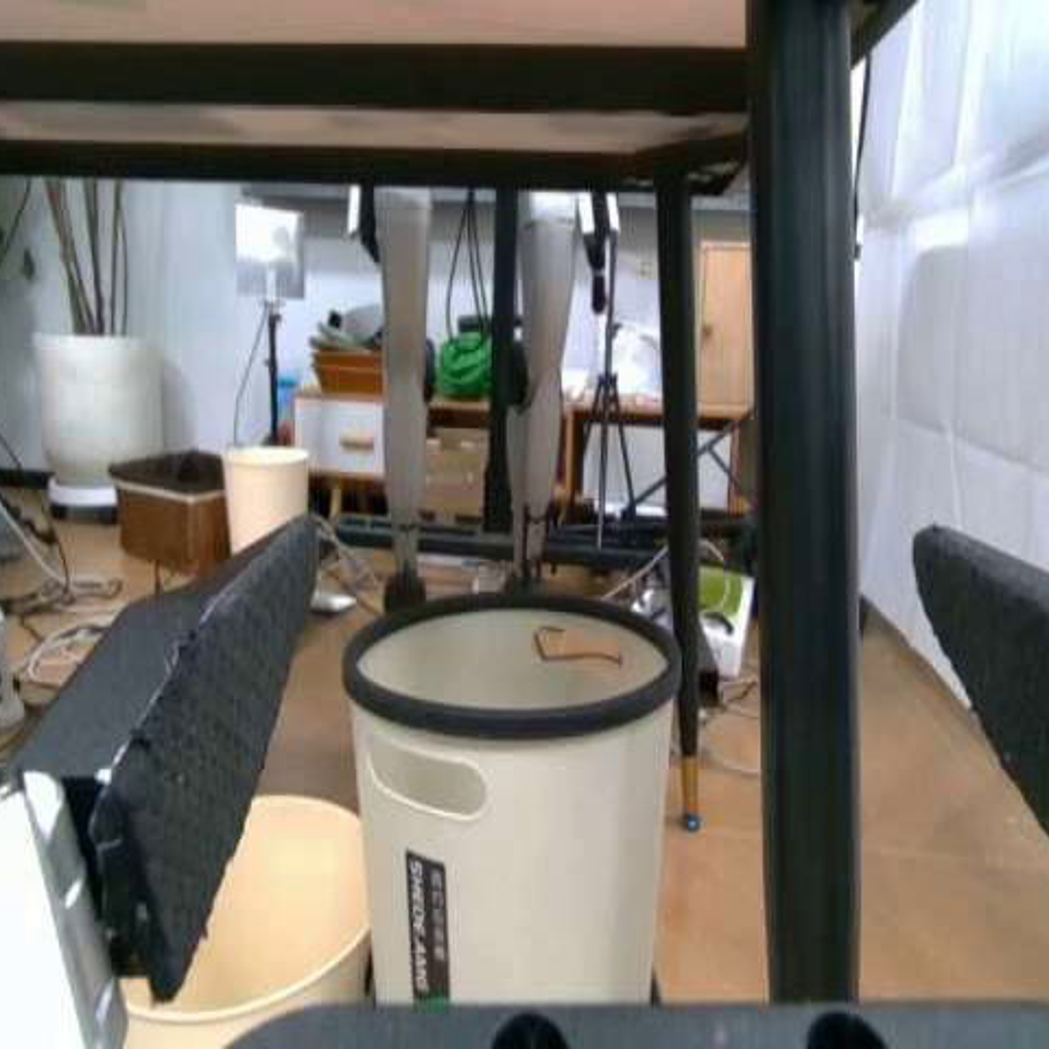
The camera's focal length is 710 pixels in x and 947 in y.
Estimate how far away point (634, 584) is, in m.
1.935
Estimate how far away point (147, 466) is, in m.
2.269
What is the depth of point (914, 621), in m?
1.666
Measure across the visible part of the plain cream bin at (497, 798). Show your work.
Real span ≈ 18.7 cm
Opposite edges: (361, 798), (663, 798)
Span in pixels = 663 - 361 = 302 px
